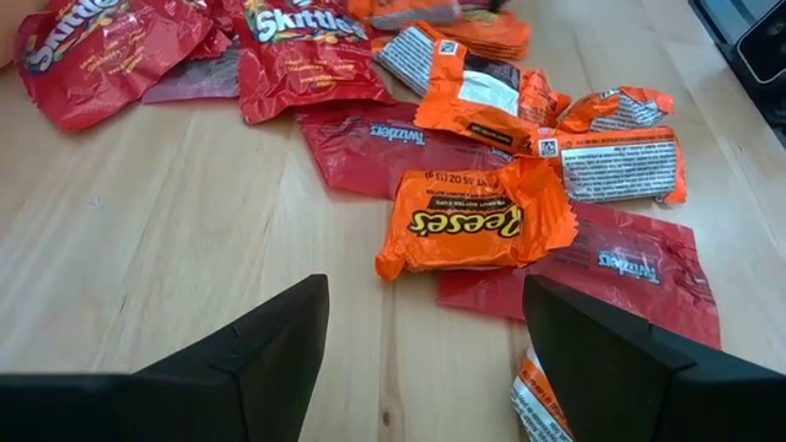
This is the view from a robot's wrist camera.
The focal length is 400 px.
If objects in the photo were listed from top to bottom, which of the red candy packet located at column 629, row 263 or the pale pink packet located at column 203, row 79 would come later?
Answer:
the red candy packet
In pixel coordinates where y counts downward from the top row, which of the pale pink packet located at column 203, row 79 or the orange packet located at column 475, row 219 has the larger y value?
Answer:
the orange packet
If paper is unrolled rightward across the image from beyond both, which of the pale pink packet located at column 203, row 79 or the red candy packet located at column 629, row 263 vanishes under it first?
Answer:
the pale pink packet
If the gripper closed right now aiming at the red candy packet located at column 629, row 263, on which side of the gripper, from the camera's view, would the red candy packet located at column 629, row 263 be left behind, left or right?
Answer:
right
